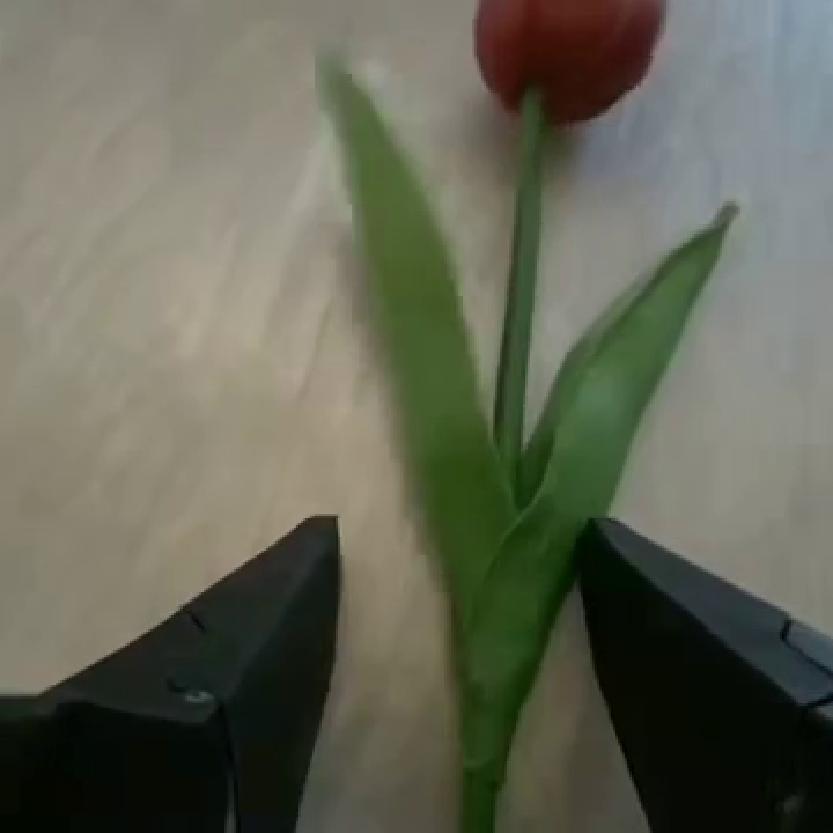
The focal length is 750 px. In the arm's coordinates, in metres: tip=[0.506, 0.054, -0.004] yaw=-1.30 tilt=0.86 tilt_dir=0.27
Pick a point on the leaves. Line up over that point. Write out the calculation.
Leaves: at (505, 653)
Where the gripper would land: (464, 554)
Error right in the image: about 0.004 m
Error up in the image: about -0.014 m
Image right, in the arm's axes = (cos(yaw), sin(yaw)) = (cos(-1.30), sin(-1.30)) = (0.267, -0.964)
Image up, in the arm's axes = (-sin(yaw), cos(yaw)) = (0.964, 0.267)
Move = error right * image right + error up * image up = 0.004 * (0.267, -0.964) + (-0.014) * (0.964, 0.267) = (-0.012, -0.008) m
Target = tip + move = (0.506, 0.054) + (-0.012, -0.008) = (0.494, 0.046) m
Distance to move = sqrt((-0.012)^2 + (-0.008)^2) = 0.014 m
Already lined up (within 0.02 m)? 0.014 < 0.02, so yes
